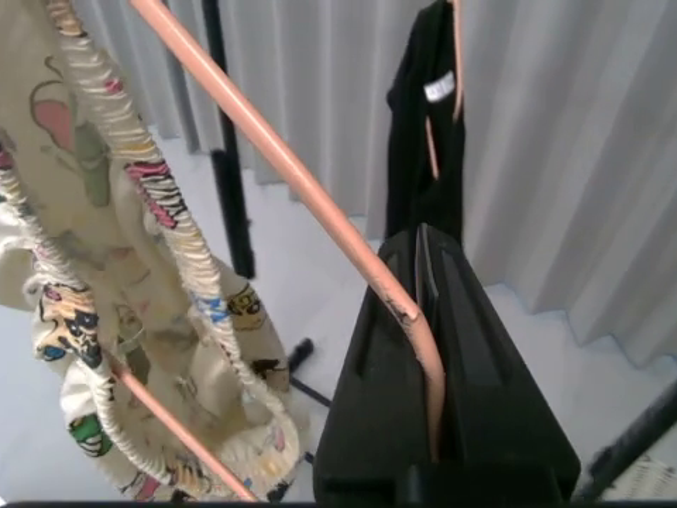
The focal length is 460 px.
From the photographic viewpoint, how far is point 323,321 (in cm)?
142.8

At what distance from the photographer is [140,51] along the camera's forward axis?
1846mm

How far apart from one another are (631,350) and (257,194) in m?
1.447

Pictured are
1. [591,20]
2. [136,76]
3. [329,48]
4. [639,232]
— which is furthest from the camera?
[136,76]

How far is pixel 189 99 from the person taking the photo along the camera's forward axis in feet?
6.123

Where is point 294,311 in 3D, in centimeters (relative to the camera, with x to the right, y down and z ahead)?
(-13.3, 17.9, 144.9)

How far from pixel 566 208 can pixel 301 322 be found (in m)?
0.847

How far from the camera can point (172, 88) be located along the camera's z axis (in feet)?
6.048

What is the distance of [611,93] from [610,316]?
684mm

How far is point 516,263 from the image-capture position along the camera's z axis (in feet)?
4.819

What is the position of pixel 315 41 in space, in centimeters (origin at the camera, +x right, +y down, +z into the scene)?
(-6.6, -64.6, 138.7)

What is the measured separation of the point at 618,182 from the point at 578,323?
504mm

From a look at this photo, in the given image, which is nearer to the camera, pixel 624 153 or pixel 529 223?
pixel 624 153

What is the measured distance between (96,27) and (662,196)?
6.961ft

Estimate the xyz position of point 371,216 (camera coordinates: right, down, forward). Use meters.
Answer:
(0.126, -0.136, 1.640)

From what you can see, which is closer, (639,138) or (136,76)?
(639,138)

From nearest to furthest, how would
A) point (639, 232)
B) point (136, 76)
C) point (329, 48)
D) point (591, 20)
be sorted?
point (591, 20) → point (639, 232) → point (329, 48) → point (136, 76)

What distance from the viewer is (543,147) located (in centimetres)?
115.9

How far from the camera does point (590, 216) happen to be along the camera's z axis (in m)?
1.200

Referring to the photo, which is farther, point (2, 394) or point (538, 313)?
point (538, 313)

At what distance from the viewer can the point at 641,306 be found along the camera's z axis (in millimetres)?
1258

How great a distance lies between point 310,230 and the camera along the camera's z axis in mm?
1708

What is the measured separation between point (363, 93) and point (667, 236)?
94.2 cm
